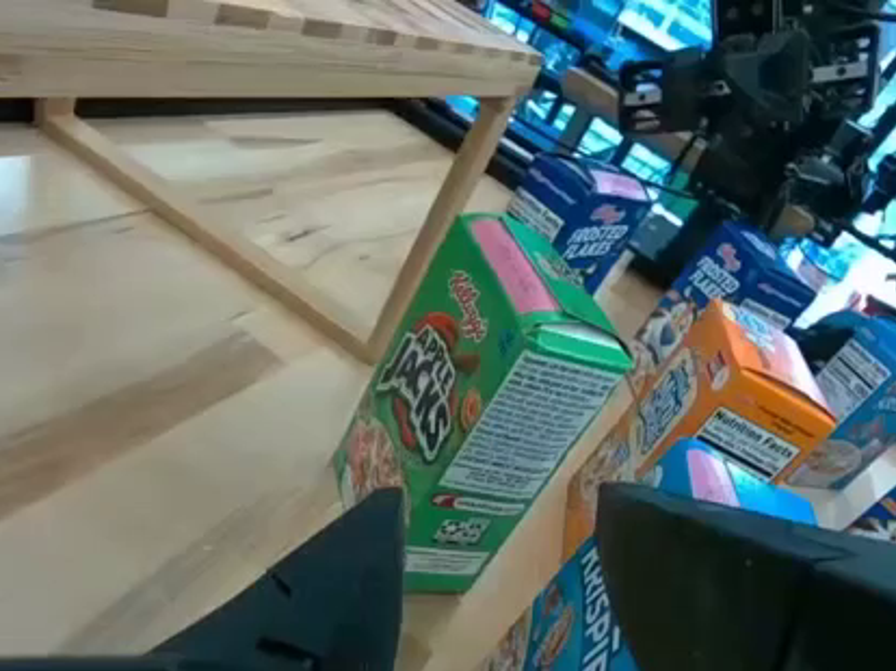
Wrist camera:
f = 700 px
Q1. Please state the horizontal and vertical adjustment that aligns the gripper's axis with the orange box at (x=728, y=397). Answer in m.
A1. 0.100 m to the right / 0.035 m down.

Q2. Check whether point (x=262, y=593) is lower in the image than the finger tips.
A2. Yes.

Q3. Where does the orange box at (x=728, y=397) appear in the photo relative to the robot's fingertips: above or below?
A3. Above.

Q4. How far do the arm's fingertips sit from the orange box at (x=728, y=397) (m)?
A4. Approx. 0.187 m.

